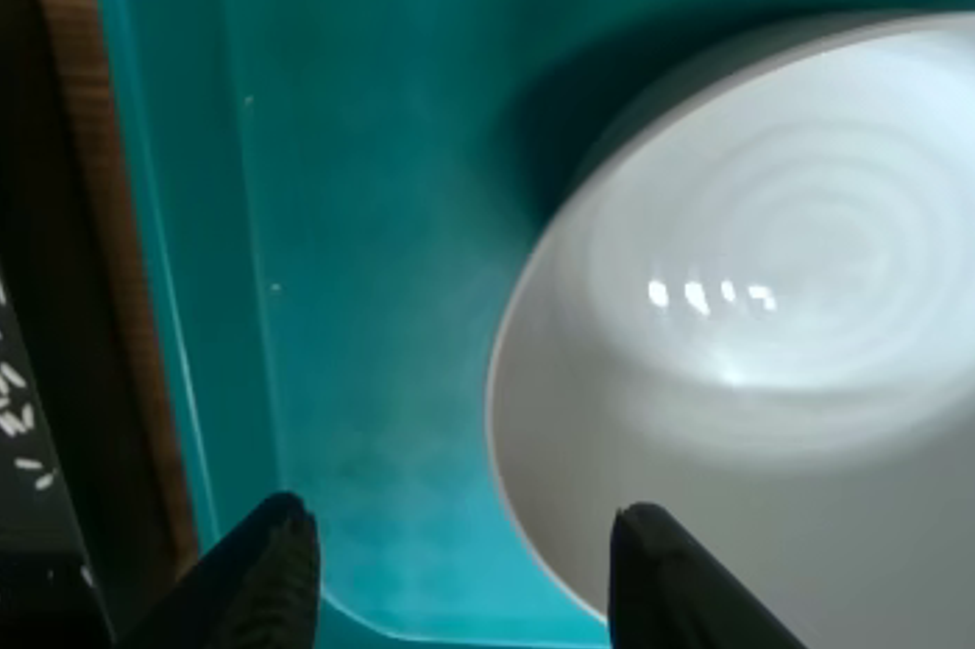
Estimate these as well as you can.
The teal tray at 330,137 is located 90 millimeters from the end effector's fingertips.
